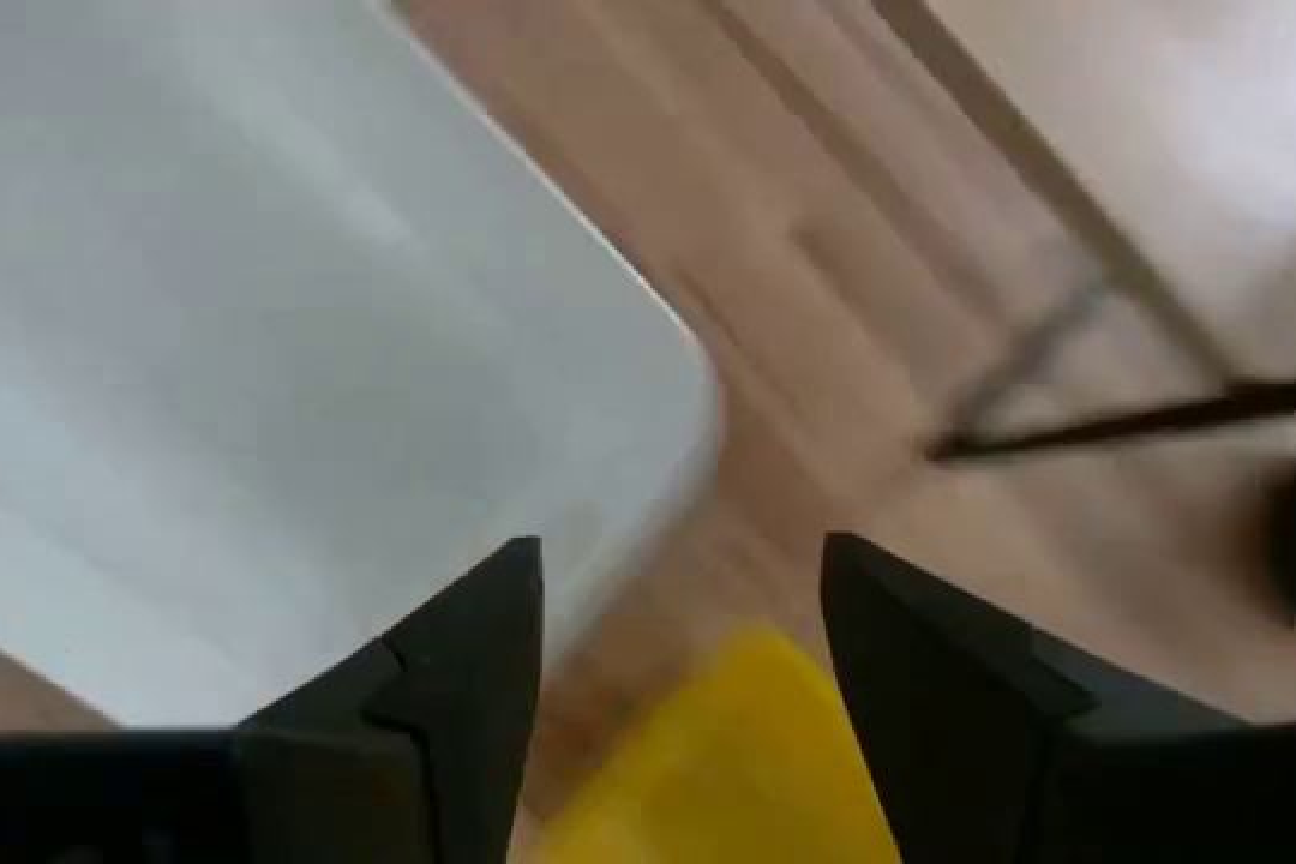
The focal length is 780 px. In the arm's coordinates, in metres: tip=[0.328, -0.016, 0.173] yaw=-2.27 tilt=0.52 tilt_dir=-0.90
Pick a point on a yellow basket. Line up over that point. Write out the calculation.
Yellow basket: at (735, 735)
Spot straight below the gripper: (599, 562)
Offset right in the picture ≈ 0.052 m
Offset up in the picture ≈ -0.063 m
Picture right, in the arm's axes = (cos(yaw), sin(yaw)) = (cos(-2.27), sin(-2.27)) = (-0.644, -0.765)
Picture up, in the arm's axes = (-sin(yaw), cos(yaw)) = (0.765, -0.644)
Move = offset right × picture right + offset up × picture up = 0.052 × (-0.644, -0.765) + (-0.063) × (0.765, -0.644) = (-0.082, 0.001) m
Target = tip + move = (0.328, -0.016) + (-0.082, 0.001) = (0.246, -0.015) m
Distance to move = √((-0.082)² + 0.001²) = 0.082 m
Already lined up (within 0.02 m)? 0.082 ≥ 0.02, so no
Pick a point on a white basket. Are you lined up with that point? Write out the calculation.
White basket: at (195, 313)
Spot straight below the gripper: (599, 562)
Offset right in the picture ≈ -0.144 m
Offset up in the picture ≈ 0.086 m
Picture right, in the arm's axes = (cos(yaw), sin(yaw)) = (cos(-2.27), sin(-2.27)) = (-0.644, -0.765)
Picture up, in the arm's axes = (-sin(yaw), cos(yaw)) = (0.765, -0.644)
Move = offset right × picture right + offset up × picture up = -0.144 × (-0.644, -0.765) + 0.086 × (0.765, -0.644) = (0.159, 0.055) m
Target = tip + move = (0.328, -0.016) + (0.159, 0.055) = (0.487, 0.039) m
Distance to move = √(0.159² + 0.055²) = 0.168 m
Lined up (within 0.02 m)? 0.168 ≥ 0.02, so no
